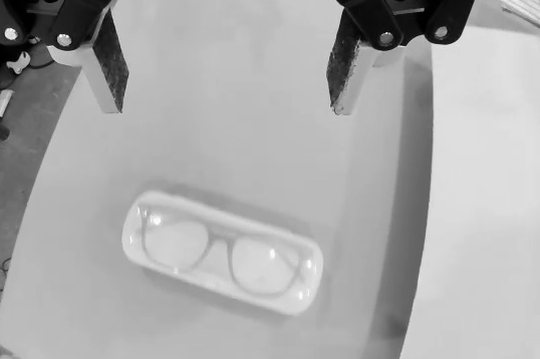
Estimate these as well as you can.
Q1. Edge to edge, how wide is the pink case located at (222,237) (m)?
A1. 0.064 m

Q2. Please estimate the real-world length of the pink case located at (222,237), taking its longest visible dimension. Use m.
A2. 0.172 m

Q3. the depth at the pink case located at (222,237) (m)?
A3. 0.299 m

